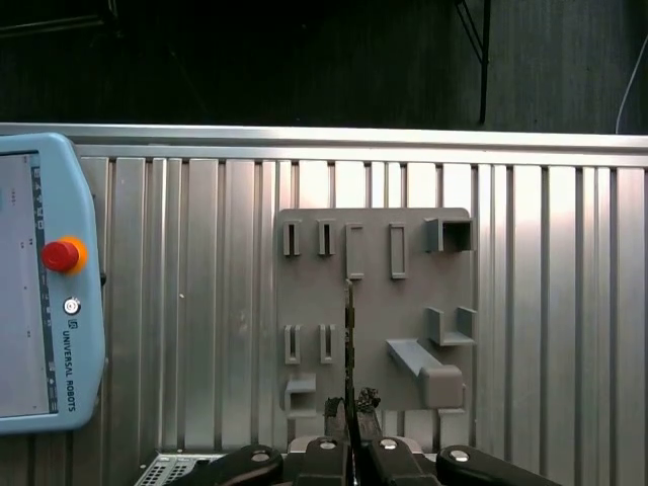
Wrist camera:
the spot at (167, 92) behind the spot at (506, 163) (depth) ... 81 centimetres
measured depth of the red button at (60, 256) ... 37 centimetres
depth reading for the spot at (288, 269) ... 43 centimetres
